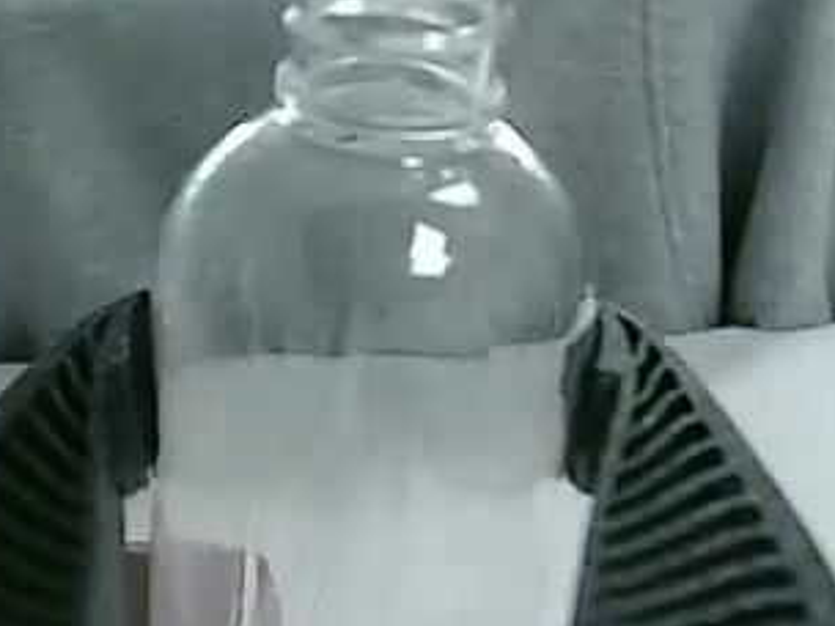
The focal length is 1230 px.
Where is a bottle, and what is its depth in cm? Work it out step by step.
Location: (372, 289)
Edge pixels: (163, 401), (561, 409)
Apparent span = sqrt((561 - 163)^2 + (409 - 401)^2) = 398 px
Real span ≈ 4.2 cm
Distance from the camera = focal length * real span / apparent span = 1230 * 4.2 / 398 = 13.0 cm
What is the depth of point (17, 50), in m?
0.441
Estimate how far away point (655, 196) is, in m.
0.481
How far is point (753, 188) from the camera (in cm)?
50.4
